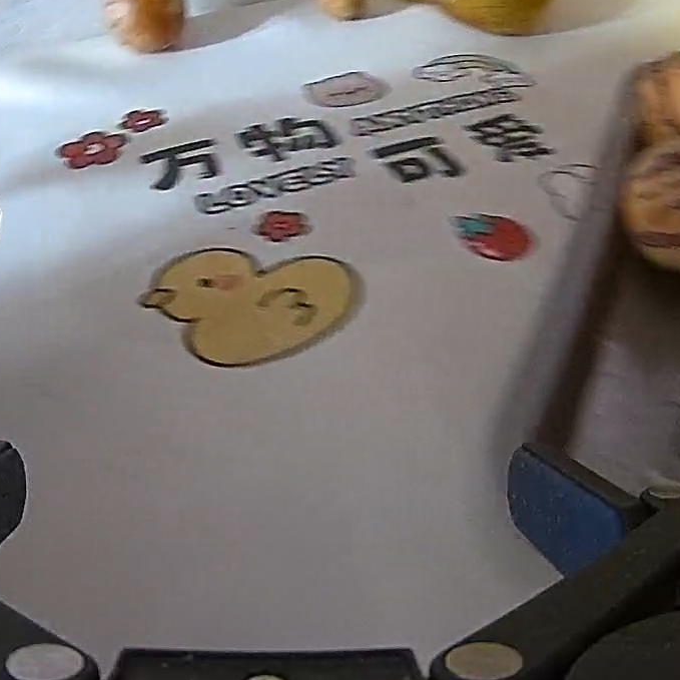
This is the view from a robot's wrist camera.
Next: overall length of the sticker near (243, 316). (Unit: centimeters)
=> It comes to about 7.1 cm.
